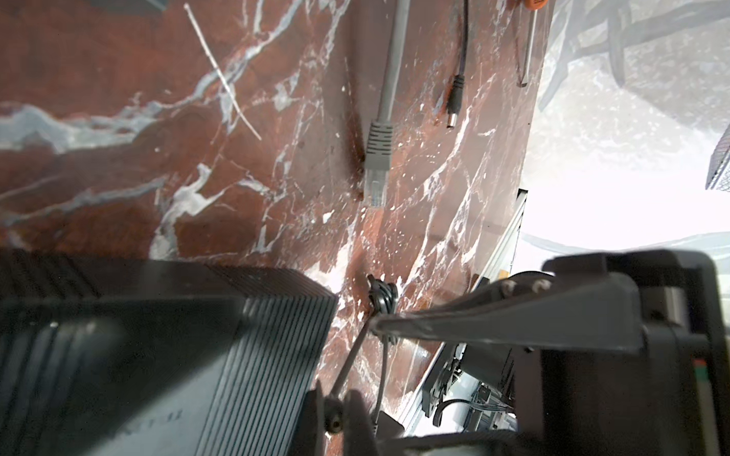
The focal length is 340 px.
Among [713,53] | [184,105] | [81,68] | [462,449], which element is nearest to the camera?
[81,68]

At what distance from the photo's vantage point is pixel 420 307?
0.333 meters

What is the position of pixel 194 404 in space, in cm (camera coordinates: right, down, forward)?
(-4.7, 4.5, 9.3)

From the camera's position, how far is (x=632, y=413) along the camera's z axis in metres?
0.116

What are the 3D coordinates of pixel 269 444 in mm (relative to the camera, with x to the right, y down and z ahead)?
(-36, 75, 129)

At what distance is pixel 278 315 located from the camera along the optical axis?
0.370 ft

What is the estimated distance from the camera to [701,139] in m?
0.503

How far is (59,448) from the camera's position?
6.5 cm

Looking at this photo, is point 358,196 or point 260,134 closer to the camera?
point 260,134

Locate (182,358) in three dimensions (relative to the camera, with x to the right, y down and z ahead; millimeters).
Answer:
(-47, 31, 85)

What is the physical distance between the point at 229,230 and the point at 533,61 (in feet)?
1.458

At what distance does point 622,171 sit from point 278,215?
2.022 ft

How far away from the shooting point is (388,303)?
0.237m

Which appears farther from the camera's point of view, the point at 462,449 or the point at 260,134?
the point at 462,449

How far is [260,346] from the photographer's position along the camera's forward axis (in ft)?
0.358

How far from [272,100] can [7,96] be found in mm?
70

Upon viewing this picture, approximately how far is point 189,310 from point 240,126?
5.8 cm

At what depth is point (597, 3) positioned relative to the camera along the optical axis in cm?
47.3

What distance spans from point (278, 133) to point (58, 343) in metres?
0.087

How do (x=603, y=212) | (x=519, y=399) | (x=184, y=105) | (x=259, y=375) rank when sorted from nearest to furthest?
(x=184, y=105), (x=259, y=375), (x=519, y=399), (x=603, y=212)

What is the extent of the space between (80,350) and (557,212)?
72.1 centimetres

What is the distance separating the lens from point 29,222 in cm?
7.0

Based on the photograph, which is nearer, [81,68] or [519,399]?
[81,68]
